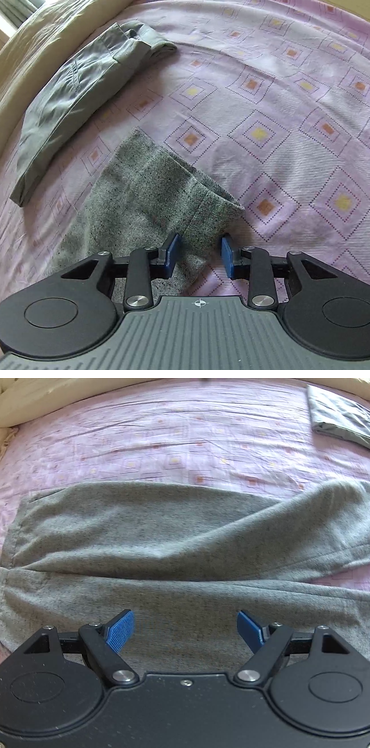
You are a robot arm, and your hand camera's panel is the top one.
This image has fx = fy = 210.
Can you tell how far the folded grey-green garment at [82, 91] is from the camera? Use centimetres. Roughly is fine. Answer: The folded grey-green garment at [82, 91] sits about 24 centimetres away.
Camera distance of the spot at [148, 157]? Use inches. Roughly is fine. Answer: Close to 7 inches.
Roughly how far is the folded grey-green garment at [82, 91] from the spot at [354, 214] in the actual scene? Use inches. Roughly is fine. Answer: Roughly 13 inches in a straight line.
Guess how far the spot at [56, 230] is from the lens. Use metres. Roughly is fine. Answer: I'd estimate 0.23 metres.
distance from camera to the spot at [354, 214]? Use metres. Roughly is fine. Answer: Depth: 0.11 metres.
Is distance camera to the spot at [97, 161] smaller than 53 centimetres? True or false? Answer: true
